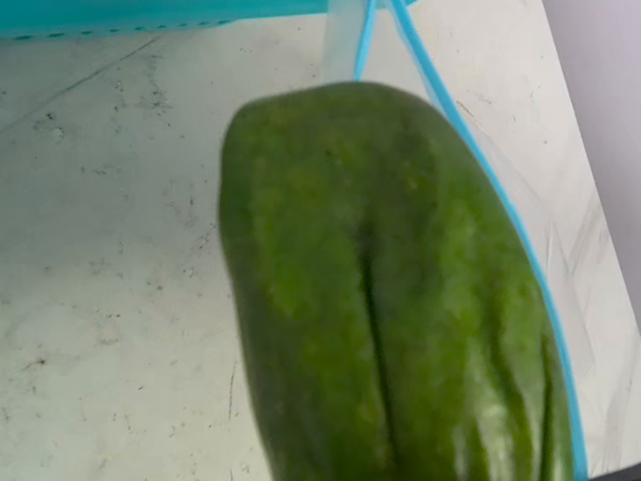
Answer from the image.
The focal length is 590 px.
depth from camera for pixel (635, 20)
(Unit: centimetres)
60.0 centimetres

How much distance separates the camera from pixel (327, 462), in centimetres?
7.2 centimetres

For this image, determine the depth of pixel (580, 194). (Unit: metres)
0.566 metres

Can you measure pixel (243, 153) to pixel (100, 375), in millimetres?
175 millimetres

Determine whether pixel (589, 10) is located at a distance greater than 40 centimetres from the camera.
yes

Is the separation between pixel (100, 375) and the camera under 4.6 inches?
no

